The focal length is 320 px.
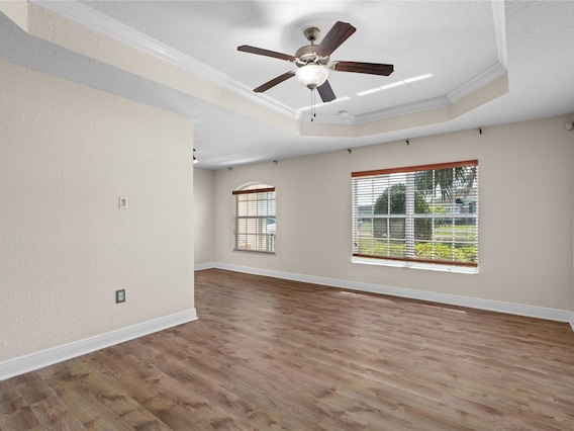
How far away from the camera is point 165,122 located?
3.59 m

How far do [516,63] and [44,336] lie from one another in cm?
448

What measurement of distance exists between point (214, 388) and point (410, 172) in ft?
13.4

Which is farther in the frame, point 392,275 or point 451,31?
point 392,275

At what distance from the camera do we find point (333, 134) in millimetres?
4857

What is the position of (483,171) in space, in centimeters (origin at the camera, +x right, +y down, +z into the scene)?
(266, -59, 430)

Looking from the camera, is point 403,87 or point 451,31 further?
point 403,87

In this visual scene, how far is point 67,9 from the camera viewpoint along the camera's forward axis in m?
2.21

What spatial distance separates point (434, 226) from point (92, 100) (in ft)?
15.0

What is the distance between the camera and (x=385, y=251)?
521 centimetres

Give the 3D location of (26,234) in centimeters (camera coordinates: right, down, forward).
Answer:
(-212, 15, 254)

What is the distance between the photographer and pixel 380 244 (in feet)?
17.3

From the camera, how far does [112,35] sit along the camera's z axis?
8.19 ft

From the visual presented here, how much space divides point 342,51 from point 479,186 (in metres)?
2.80

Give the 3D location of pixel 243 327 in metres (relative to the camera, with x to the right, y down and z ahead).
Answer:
(-0.50, 1.27, 3.57)

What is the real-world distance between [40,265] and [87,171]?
0.91 metres

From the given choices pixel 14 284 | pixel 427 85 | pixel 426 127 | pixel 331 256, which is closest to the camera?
pixel 14 284

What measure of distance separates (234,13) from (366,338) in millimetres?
3132

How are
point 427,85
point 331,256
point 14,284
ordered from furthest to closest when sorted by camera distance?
1. point 331,256
2. point 427,85
3. point 14,284

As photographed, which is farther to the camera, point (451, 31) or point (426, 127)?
point (426, 127)

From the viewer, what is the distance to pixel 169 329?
3.50m

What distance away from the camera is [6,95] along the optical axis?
243 centimetres

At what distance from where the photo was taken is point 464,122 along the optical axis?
13.5 ft
